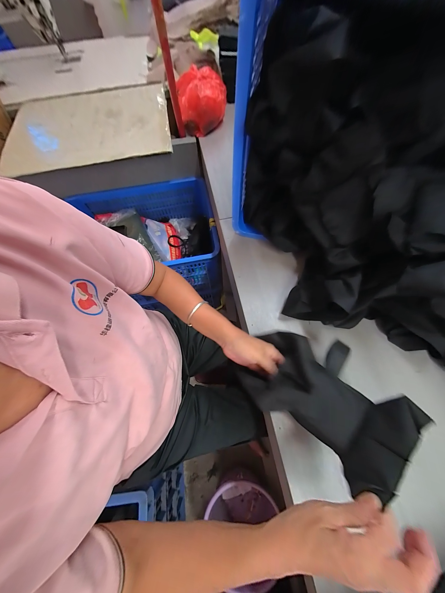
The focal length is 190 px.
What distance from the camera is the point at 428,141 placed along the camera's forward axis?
338mm

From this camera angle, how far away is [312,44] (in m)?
0.220

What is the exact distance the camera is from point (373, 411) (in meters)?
0.282

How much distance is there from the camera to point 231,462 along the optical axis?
3.065ft

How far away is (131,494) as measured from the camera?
532mm

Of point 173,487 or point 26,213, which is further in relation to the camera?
point 173,487

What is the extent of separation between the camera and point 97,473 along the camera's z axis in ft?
0.744

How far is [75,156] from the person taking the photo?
689mm

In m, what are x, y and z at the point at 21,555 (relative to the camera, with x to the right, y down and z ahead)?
(-0.160, 0.206, 0.155)

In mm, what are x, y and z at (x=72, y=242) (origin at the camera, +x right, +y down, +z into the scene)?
(-155, -56, 201)

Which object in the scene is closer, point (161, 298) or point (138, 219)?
point (161, 298)

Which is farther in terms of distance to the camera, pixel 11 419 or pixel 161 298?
pixel 161 298

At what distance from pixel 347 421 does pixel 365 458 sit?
0.139 feet

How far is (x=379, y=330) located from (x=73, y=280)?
577 mm

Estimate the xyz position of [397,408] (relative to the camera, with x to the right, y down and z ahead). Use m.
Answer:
(0.244, 0.156, 0.271)

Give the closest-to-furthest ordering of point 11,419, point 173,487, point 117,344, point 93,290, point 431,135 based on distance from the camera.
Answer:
point 11,419 → point 93,290 → point 117,344 → point 431,135 → point 173,487

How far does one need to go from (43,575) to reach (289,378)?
311mm

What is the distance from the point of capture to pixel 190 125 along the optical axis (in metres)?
0.690

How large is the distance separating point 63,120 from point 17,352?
104.1cm

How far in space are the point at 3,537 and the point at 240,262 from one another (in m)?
0.517

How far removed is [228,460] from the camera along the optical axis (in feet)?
3.086

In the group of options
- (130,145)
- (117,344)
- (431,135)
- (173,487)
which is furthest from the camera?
(173,487)

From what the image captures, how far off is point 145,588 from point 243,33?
67.9 cm
